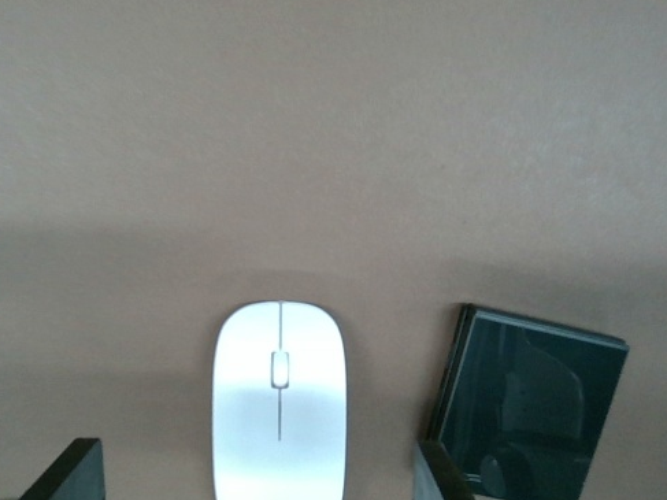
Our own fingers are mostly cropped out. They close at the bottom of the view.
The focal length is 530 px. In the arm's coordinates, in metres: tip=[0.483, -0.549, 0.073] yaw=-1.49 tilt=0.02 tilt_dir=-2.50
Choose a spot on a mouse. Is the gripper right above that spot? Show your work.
Mouse: at (278, 363)
Spot straight below the gripper: (266, 417)
Gap right in the image ≈ 0.005 m
Gap up in the image ≈ 0.023 m
Image right, in the arm's axes = (cos(yaw), sin(yaw)) = (cos(-1.49), sin(-1.49)) = (0.081, -0.997)
Image up, in the arm's axes = (-sin(yaw), cos(yaw)) = (0.997, 0.081)
Move = gap right × image right + gap up × image up = 0.005 × (0.081, -0.997) + 0.023 × (0.997, 0.081) = (0.023, -0.003) m
Goal = tip + move = (0.483, -0.549) + (0.023, -0.003) = (0.506, -0.552) m
Length of the move = √(0.023² + (-0.003)²) = 0.023 m
Lined up (within 0.02 m)? 0.023 ≥ 0.02, so no
